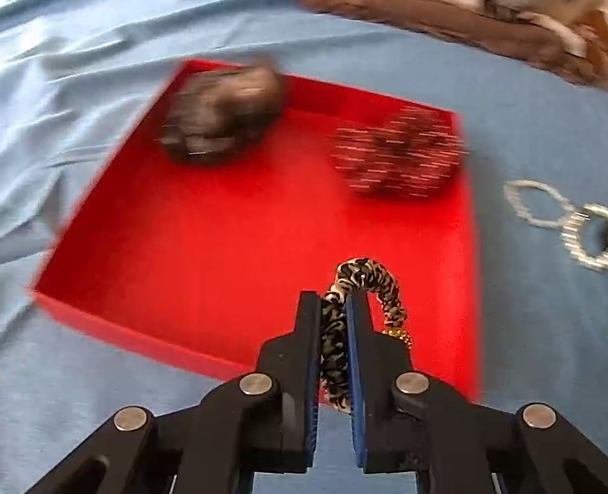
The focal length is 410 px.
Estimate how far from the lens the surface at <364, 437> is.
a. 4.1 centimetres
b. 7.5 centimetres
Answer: b. 7.5 centimetres
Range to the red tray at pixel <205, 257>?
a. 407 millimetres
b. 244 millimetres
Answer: b. 244 millimetres
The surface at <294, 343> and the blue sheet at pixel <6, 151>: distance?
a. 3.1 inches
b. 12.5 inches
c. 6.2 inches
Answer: b. 12.5 inches
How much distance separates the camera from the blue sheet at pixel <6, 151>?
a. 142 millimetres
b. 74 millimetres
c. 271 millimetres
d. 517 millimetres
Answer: c. 271 millimetres
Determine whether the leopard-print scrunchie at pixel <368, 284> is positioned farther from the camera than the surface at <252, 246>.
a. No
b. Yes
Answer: a. No
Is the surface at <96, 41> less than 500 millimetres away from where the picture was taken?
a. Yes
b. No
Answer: a. Yes
